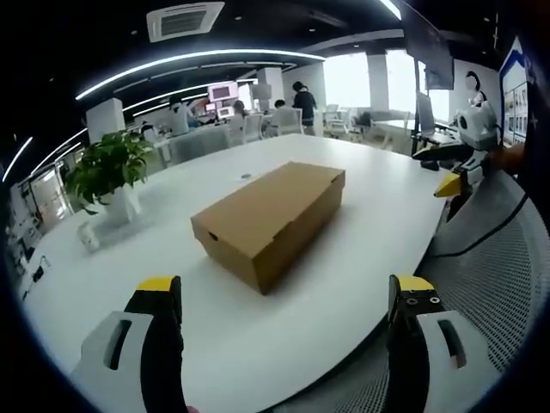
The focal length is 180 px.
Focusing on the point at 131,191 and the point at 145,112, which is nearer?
the point at 131,191

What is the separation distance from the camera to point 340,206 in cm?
43.1

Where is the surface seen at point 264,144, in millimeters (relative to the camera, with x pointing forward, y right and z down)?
(1133, -119, -358)

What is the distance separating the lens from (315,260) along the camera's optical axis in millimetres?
296

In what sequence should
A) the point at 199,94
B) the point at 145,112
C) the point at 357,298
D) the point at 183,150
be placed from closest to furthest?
the point at 357,298
the point at 183,150
the point at 145,112
the point at 199,94

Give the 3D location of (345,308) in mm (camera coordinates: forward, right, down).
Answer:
(210, 86, 150)

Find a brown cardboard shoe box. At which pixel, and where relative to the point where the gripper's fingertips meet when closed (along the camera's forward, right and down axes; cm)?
[271,217], offset (14.0, -1.4, -2.6)

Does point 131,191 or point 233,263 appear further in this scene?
point 131,191

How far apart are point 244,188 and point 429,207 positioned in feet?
1.532

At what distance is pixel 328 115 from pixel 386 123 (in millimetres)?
2671

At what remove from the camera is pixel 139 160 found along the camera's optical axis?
0.480 meters

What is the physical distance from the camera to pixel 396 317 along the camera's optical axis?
6.1cm

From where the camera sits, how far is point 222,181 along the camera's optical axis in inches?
25.44

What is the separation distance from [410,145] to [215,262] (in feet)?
7.639

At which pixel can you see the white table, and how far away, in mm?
(361, 249), 301 mm

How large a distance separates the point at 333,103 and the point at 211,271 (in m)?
5.893

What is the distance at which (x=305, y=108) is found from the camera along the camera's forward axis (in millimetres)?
3364

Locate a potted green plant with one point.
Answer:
(107, 176)

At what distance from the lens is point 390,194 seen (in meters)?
0.450

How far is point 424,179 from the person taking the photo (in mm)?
513
